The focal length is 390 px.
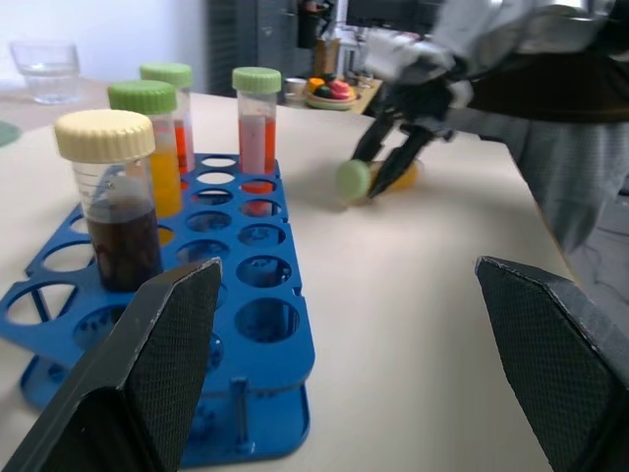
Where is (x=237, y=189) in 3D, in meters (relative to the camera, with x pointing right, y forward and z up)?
(-0.057, 0.285, 0.036)

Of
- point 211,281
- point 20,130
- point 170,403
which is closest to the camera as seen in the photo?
point 170,403

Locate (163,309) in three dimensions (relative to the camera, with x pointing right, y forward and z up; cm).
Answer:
(-2.7, 6.8, -1.3)

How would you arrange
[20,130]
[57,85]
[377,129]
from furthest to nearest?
[57,85], [20,130], [377,129]

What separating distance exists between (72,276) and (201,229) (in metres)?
0.086

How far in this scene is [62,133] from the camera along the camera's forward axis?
14.3 centimetres

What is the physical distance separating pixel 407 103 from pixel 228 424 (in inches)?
11.55

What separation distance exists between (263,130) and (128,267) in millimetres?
166

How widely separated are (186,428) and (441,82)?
0.336m

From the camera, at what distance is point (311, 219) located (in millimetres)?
343

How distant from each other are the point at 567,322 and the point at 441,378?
0.152 meters

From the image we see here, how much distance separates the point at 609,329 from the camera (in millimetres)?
63

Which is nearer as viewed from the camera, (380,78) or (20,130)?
(380,78)

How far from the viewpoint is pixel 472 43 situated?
32.4 centimetres

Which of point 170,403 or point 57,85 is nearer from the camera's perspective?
point 170,403

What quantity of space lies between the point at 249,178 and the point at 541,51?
277 mm

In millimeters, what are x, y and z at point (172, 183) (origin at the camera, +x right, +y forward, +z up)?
(-88, 238, 34)

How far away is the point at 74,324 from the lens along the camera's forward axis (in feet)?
0.522

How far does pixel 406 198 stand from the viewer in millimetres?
393

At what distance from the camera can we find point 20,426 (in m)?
0.166

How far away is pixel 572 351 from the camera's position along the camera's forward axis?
0.211 ft

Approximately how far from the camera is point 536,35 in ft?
1.052

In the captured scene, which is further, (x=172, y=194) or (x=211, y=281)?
(x=172, y=194)
